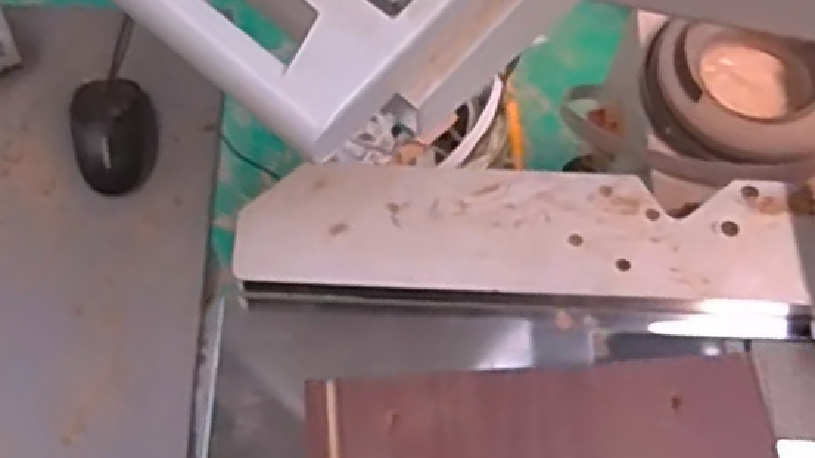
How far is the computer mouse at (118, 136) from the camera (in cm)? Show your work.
Opposite edges: (113, 76), (113, 197)
True size ≈ 10.0 cm
Size in the image = 197 - 76 = 121 px
Focal length ≈ 960 px
Depth = focal length * true size / size in the image = 960 * 10.0 / 121 = 79.3 cm
